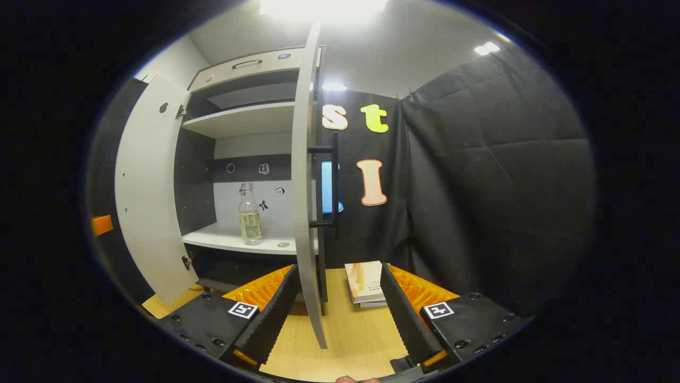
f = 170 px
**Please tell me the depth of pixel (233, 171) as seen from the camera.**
Close to 26.3in.

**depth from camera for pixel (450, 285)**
25.9in from the camera.

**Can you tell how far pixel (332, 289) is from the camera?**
It's about 29.3in away.

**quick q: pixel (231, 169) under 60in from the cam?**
Yes.

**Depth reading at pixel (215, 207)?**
The camera is 26.1in from pixel (215, 207).

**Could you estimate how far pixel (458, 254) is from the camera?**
I'd estimate 25.9in.

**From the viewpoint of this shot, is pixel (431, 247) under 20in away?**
No.

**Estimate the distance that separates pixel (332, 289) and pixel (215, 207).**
They're about 29.5in apart.

